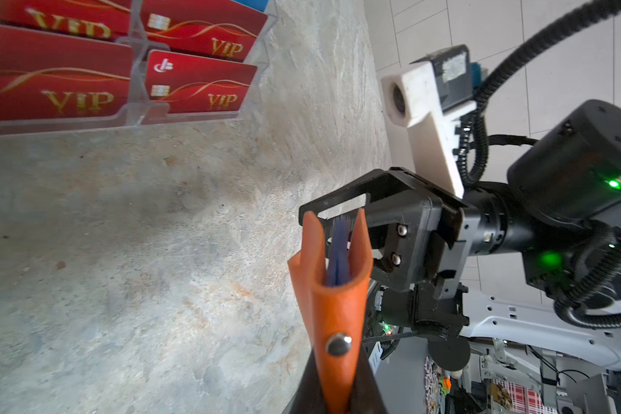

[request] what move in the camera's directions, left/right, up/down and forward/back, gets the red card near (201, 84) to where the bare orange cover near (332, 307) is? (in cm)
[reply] Right 10.1 centimetres, down 11.1 centimetres, back 12.6 centimetres
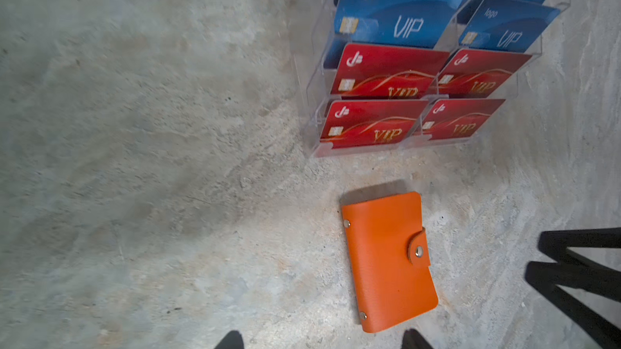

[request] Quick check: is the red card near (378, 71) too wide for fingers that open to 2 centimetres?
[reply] Yes
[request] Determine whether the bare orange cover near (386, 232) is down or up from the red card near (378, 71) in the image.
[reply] Down
